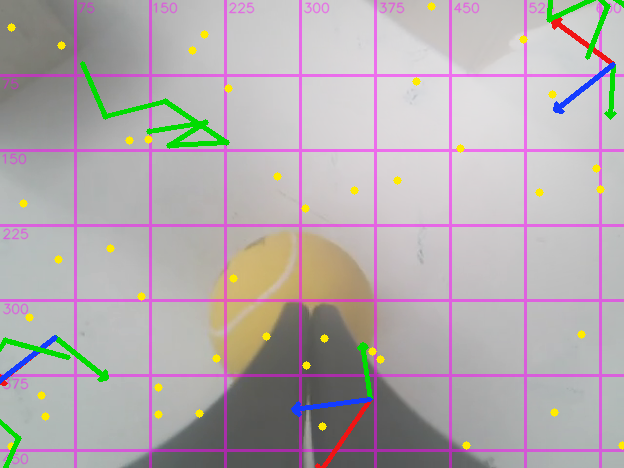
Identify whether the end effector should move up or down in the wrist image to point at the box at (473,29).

up

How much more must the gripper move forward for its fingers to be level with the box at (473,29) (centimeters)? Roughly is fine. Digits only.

12

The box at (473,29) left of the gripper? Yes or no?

No.

